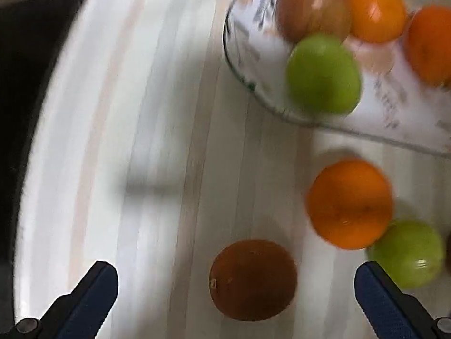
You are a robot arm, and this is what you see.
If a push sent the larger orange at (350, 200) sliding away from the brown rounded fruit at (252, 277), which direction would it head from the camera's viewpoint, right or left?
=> right
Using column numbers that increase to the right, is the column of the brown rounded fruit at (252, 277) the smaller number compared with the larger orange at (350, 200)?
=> yes
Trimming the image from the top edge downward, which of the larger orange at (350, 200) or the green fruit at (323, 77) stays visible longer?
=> the larger orange
